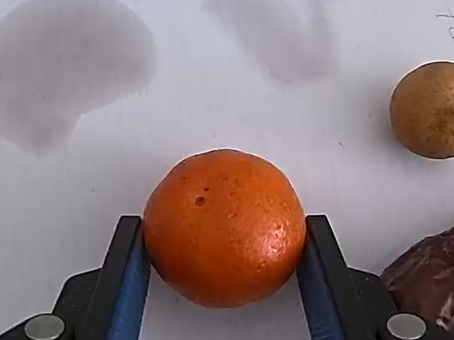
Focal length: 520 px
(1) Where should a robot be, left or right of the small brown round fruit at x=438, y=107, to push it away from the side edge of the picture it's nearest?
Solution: right
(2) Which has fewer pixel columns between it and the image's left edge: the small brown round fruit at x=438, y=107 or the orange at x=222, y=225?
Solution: the orange
